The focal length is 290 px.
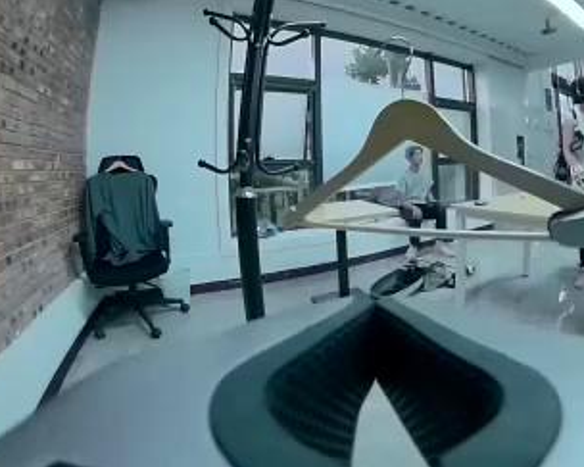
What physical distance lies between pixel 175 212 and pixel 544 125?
524.7 centimetres

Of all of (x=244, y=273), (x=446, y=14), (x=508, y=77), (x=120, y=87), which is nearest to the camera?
(x=244, y=273)

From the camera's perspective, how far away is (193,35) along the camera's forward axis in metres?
2.166

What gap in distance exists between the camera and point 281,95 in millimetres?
2805

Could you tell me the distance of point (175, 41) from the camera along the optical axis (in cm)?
213.7

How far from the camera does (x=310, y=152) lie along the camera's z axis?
3035 millimetres

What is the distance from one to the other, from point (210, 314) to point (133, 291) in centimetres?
57.4

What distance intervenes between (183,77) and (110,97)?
0.611m

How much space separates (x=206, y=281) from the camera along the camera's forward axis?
8.745 feet

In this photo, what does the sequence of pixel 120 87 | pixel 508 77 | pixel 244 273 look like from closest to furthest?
pixel 244 273, pixel 120 87, pixel 508 77

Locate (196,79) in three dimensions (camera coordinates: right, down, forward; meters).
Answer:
(-0.863, -1.242, 2.272)

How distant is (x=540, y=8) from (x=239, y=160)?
3948mm

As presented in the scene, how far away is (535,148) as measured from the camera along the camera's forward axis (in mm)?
3265

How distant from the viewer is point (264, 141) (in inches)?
113.10

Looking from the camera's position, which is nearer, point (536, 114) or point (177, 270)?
point (177, 270)

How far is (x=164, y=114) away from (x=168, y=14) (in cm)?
87.5

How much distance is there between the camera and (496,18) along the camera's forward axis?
7.657 feet

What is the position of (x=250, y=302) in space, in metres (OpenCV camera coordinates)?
(-0.104, 0.172, 0.756)

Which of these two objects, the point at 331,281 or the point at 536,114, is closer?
the point at 331,281

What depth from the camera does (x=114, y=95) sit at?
6.914 ft

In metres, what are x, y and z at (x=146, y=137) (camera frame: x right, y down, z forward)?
(-1.203, -0.716, 2.269)

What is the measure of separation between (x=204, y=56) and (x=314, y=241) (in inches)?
77.38

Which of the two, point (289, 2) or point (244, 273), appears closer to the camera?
point (244, 273)
